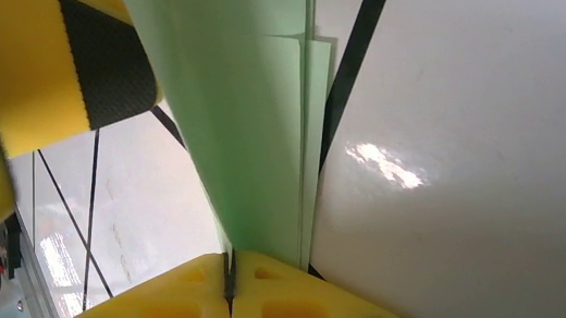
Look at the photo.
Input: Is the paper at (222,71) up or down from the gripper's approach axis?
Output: up
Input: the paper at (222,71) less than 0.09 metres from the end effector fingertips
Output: yes
